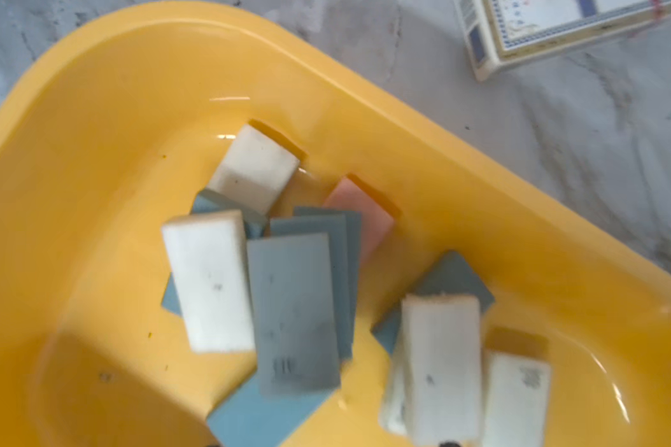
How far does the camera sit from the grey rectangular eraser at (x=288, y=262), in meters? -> Roughly 0.127 m.
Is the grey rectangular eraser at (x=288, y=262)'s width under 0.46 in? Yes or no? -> No.
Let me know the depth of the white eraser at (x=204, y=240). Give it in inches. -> Roughly 5.2 in.
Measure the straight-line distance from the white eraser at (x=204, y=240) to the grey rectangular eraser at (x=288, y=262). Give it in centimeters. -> Roughly 2.8 cm.
